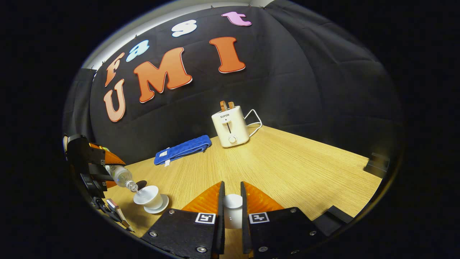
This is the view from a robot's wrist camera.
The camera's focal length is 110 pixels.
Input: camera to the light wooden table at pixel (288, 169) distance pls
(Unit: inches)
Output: 8in
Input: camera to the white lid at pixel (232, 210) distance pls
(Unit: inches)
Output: 3in
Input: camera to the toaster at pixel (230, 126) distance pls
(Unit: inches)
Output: 17in
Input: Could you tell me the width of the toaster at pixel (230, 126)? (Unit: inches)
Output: 5in
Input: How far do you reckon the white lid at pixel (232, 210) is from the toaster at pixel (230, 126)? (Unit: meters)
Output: 0.38m
